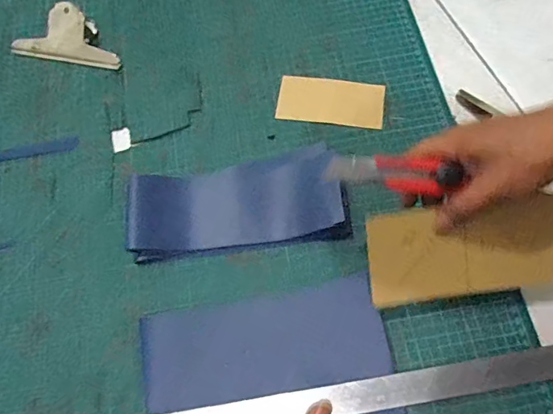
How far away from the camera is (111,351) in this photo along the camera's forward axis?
427mm

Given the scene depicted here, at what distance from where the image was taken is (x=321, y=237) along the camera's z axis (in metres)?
0.449

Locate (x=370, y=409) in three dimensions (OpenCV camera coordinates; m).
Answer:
(0.082, 0.176, 0.396)

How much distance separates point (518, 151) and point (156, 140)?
367 millimetres

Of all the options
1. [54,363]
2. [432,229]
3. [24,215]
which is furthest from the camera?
[24,215]

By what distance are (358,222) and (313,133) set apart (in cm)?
11.8

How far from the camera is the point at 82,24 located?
54.9 centimetres

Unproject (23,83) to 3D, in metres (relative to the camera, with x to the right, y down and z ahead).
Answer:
(-0.306, -0.150, 0.549)

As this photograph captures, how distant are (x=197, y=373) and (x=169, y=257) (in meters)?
0.116

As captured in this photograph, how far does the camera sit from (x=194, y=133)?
1.688 ft

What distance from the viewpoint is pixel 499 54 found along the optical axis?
1.778ft

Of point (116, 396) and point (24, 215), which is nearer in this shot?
point (116, 396)

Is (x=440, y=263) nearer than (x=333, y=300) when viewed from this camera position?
Yes

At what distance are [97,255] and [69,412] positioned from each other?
147 mm

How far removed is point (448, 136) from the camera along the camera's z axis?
0.356 m

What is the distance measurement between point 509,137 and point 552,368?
218mm

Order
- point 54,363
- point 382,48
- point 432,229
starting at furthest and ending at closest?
1. point 382,48
2. point 54,363
3. point 432,229

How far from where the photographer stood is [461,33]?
555mm

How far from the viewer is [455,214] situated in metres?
0.369

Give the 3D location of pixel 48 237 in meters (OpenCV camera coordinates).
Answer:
(-0.241, 0.033, 0.478)

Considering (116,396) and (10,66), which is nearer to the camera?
(116,396)

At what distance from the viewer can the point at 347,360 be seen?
415mm

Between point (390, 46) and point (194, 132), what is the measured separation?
10.05 inches
